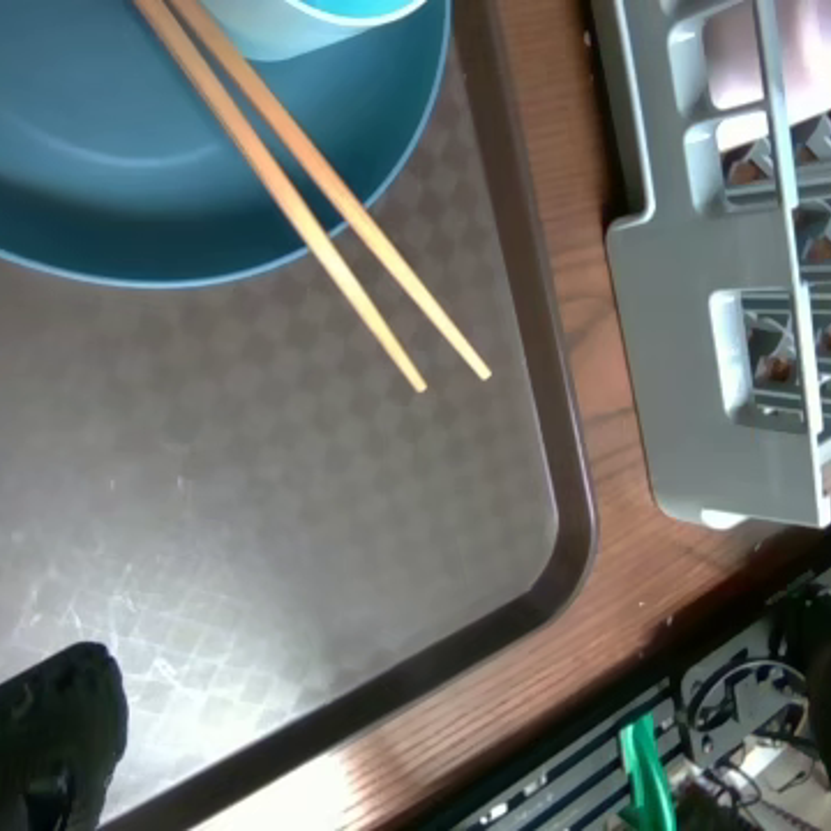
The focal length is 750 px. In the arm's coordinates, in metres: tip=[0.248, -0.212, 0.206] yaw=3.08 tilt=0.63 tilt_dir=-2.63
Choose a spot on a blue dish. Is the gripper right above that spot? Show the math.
Blue dish: pixel (10, 111)
Where the gripper would land: (158, 440)
Error right in the picture ≈ -0.042 m
Error up in the picture ≈ 0.110 m
Picture right, in the arm's axes = (cos(yaw), sin(yaw)) = (cos(3.08), sin(3.08)) = (-0.998, 0.062)
Picture up, in the arm's axes = (-sin(yaw), cos(yaw)) = (-0.062, -0.998)
Move = error right × picture right + error up × picture up = -0.042 × (-0.998, 0.062) + 0.110 × (-0.062, -0.998) = (0.035, -0.112) m
Target = tip + move = (0.248, -0.212) + (0.035, -0.112) = (0.283, -0.324) m
Distance to move = √(0.035² + (-0.112)²) = 0.117 m
Lined up (within 0.02 m)? 0.117 ≥ 0.02, so no
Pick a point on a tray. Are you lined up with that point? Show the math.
Tray: pixel (144, 472)
Where the gripper would land: (158, 440)
Error right in the picture ≈ -0.005 m
Error up in the picture ≈ -0.011 m
Picture right, in the arm's axes = (cos(yaw), sin(yaw)) = (cos(3.08), sin(3.08)) = (-0.998, 0.062)
Picture up, in the arm's axes = (-sin(yaw), cos(yaw)) = (-0.062, -0.998)
Move = error right × picture right + error up × picture up = -0.005 × (-0.998, 0.062) + (-0.011) × (-0.062, -0.998) = (0.006, 0.011) m
Target = tip + move = (0.248, -0.212) + (0.006, 0.011) = (0.254, -0.201) m
Distance to move = √(0.006² + 0.011²) = 0.013 m
Lined up (within 0.02 m)? 0.013 < 0.02, so yes
